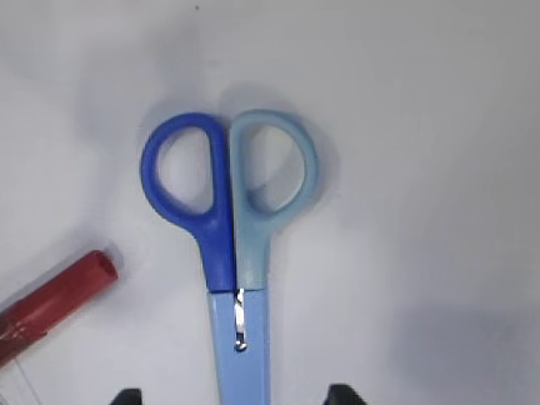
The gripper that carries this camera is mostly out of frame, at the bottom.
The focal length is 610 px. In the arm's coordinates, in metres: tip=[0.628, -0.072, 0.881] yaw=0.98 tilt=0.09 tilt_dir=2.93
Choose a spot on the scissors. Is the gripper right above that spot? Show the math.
Scissors: pixel (231, 233)
Where the gripper would land: (233, 277)
Error right in the image ≈ 0.000 m
Error up in the image ≈ 0.013 m
Image right, in the arm's axes = (cos(yaw), sin(yaw)) = (cos(0.98), sin(0.98)) = (0.557, 0.830)
Image up, in the arm's axes = (-sin(yaw), cos(yaw)) = (-0.830, 0.557)
Move = error right × image right + error up × image up = 0.000 × (0.557, 0.830) + 0.013 × (-0.830, 0.557) = (-0.011, 0.007) m
Goal = tip + move = (0.628, -0.072) + (-0.011, 0.007) = (0.617, -0.065) m
Length of the move = √((-0.011)² + 0.007²) = 0.013 m
Lined up (within 0.02 m)? 0.013 < 0.02, so yes
